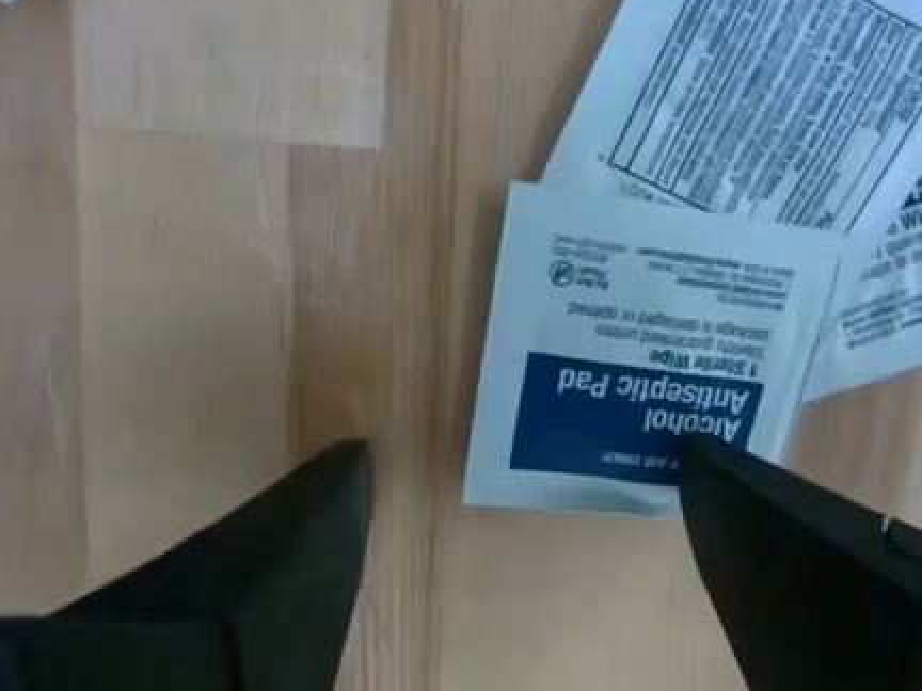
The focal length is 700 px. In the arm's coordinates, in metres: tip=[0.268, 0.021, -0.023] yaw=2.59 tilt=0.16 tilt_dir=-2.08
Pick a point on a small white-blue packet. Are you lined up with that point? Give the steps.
Small white-blue packet: pixel (660, 301)
Going straight down, the gripper lands at: (539, 475)
Offset right in the image ≈ 0.015 m
Offset up in the image ≈ 0.028 m
Image right, in the arm's axes = (cos(yaw), sin(yaw)) = (cos(2.59), sin(2.59)) = (-0.852, 0.524)
Image up, in the arm's axes = (-sin(yaw), cos(yaw)) = (-0.524, -0.852)
Move = offset right · image right + offset up · image up = 0.015 · (-0.852, 0.524) + 0.028 · (-0.524, -0.852) = (-0.027, -0.016) m
Target = tip + move = (0.268, 0.021) + (-0.027, -0.016) = (0.241, 0.005) m
Length of the move = √((-0.027)² + (-0.016)²) = 0.031 m
Lined up (within 0.02 m)? 0.031 ≥ 0.02, so no
